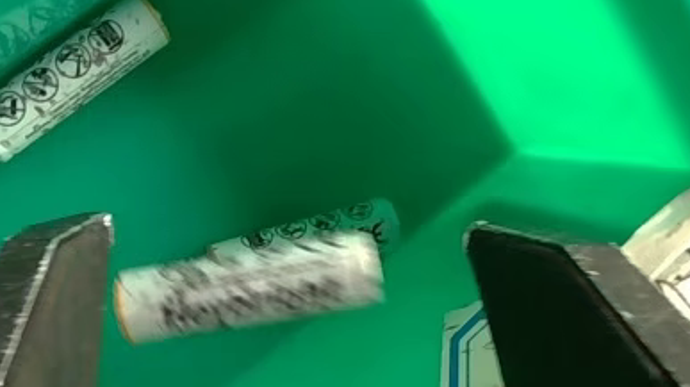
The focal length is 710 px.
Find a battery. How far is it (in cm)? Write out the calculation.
Location: (104, 50)
Endpoints: (49, 53), (85, 102)
Size in pixels = √((85 − 49)² + (102 − 53)²) = 61 px
Physical size ≈ 1.5 cm
Depth = focal length × physical size / size in pixels = 710 × 1.5 / 61 = 17.5 cm
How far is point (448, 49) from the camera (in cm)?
21.6
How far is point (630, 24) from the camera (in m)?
0.142
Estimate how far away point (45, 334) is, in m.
0.071
